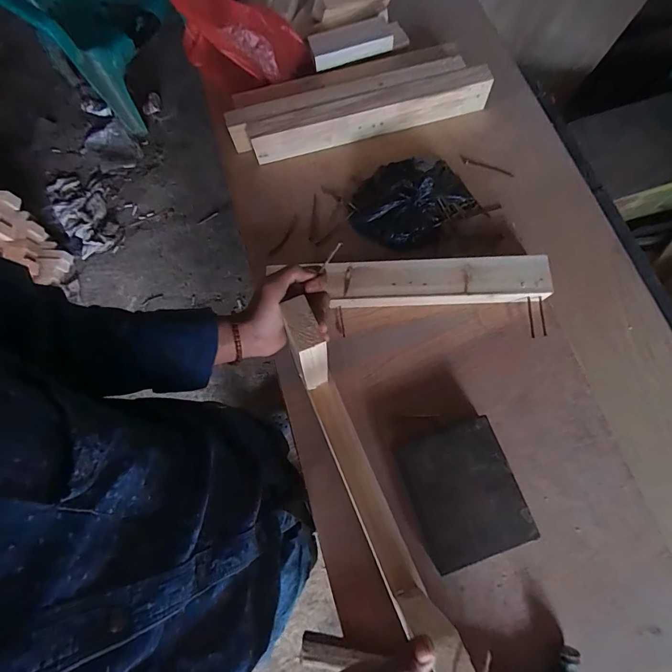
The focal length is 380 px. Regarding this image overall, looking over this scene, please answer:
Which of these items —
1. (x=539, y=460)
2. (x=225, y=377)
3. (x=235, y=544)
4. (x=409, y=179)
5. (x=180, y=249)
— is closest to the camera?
(x=235, y=544)

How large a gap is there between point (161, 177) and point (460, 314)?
1451 millimetres

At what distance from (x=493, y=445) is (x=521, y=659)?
0.247 meters

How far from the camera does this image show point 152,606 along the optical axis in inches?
8.80

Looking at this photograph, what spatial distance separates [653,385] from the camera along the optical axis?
1.867ft

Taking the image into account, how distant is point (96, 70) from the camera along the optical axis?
53.24 inches

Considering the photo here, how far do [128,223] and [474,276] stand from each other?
1420 mm

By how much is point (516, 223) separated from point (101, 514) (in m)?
0.681

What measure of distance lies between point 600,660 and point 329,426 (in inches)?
16.98

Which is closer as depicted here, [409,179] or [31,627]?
[31,627]

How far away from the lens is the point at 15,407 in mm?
191

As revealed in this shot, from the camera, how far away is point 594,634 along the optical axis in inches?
18.61

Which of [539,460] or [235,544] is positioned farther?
[539,460]

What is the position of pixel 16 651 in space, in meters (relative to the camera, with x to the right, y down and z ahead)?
(-0.126, 0.125, 0.151)

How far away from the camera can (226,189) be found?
1472 millimetres

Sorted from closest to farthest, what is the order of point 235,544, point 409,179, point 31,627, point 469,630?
point 31,627 → point 235,544 → point 469,630 → point 409,179

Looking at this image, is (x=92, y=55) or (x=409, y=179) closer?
(x=409, y=179)

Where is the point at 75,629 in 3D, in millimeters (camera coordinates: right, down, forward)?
(-121, 136, 177)

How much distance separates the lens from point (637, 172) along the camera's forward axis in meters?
1.233

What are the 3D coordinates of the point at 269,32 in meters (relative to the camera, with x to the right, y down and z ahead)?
(-0.114, -0.523, 0.658)

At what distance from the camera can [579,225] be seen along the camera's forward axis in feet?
2.087

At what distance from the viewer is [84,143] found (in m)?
1.570

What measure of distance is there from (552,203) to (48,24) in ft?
5.422
